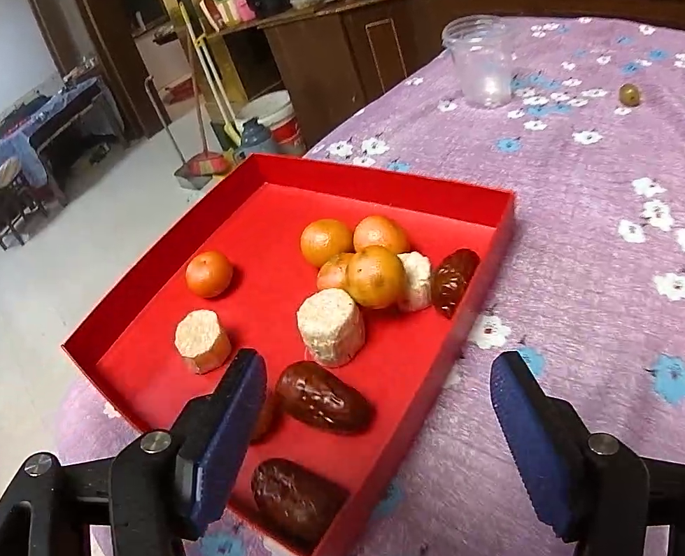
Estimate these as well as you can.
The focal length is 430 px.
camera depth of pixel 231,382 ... 0.101 m
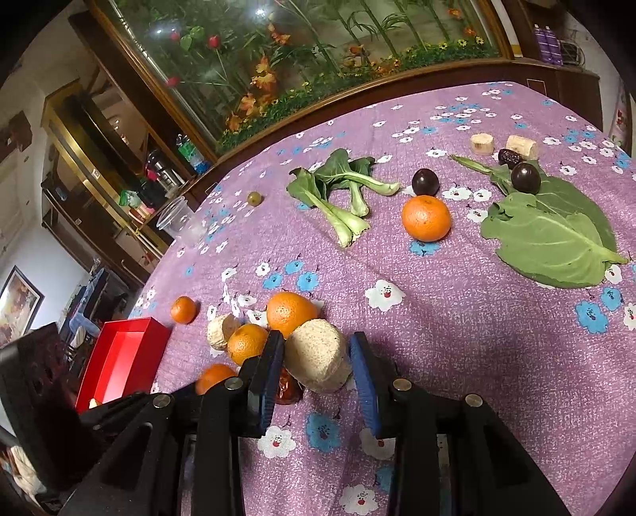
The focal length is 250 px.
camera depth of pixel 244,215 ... 0.381 m
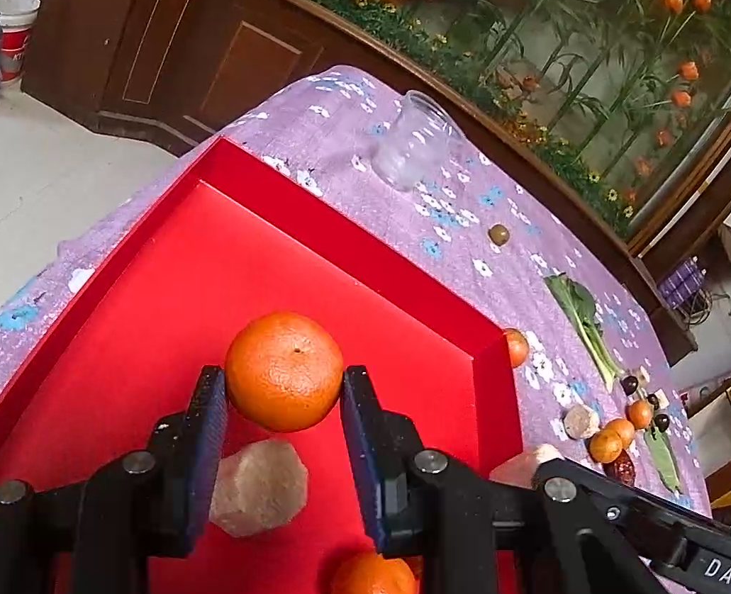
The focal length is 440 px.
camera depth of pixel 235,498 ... 0.127 m
